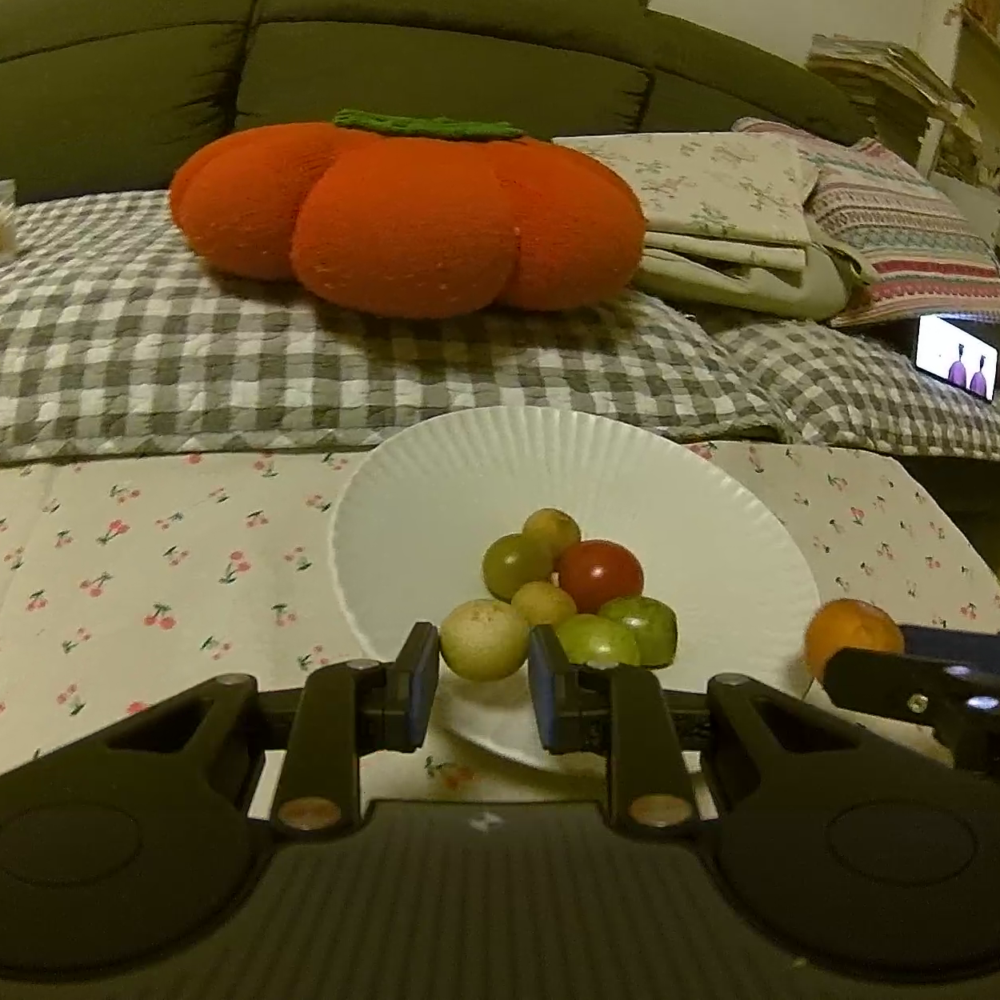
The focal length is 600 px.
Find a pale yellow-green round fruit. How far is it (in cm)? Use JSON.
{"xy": [485, 633], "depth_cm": 15.1}
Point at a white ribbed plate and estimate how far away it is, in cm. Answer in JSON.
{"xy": [458, 482], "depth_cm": 28.5}
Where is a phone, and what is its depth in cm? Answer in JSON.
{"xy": [947, 351], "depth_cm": 52.6}
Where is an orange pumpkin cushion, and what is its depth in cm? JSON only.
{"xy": [392, 225], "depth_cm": 29.2}
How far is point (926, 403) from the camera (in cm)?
48.0
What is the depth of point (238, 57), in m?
0.61
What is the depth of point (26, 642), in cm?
19.4
